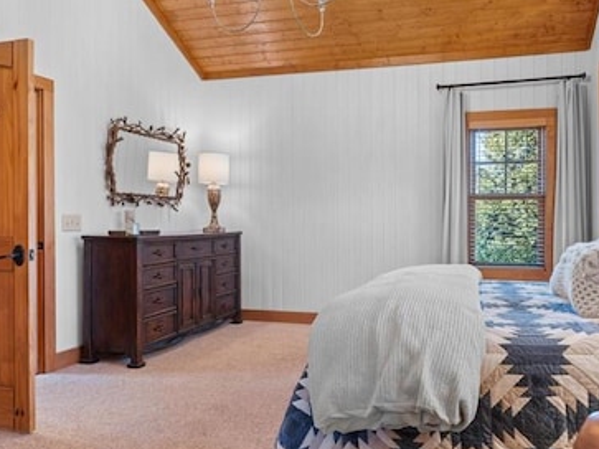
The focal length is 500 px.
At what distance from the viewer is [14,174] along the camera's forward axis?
2.79 meters

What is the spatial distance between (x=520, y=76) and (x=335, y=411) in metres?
3.85

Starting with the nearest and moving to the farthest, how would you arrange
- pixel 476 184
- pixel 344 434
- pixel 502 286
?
pixel 344 434 < pixel 502 286 < pixel 476 184

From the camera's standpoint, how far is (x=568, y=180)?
404 cm

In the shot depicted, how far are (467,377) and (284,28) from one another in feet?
13.0

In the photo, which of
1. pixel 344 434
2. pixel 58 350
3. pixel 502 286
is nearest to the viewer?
pixel 344 434

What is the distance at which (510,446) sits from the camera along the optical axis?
61.0 inches

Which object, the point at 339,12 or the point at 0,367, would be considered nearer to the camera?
the point at 0,367

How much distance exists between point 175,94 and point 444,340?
14.1 ft

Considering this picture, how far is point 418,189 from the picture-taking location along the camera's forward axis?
15.6ft

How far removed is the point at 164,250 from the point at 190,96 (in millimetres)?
1999

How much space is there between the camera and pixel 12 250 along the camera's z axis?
2.81 metres

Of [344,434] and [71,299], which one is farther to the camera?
[71,299]

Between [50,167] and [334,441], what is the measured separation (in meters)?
2.93

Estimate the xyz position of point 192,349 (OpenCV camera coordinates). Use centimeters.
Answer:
(-86, 104, 424)

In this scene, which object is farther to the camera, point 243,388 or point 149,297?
point 149,297

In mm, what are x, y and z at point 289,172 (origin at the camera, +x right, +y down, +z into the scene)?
(-74, -530, 5262)

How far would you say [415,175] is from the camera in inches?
188

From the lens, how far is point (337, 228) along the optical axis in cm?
506

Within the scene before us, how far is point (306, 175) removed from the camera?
17.0ft

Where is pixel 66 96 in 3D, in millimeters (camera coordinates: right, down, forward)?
(-1665, -923, 3940)

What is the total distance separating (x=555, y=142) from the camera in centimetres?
423

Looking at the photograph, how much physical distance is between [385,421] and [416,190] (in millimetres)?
3396
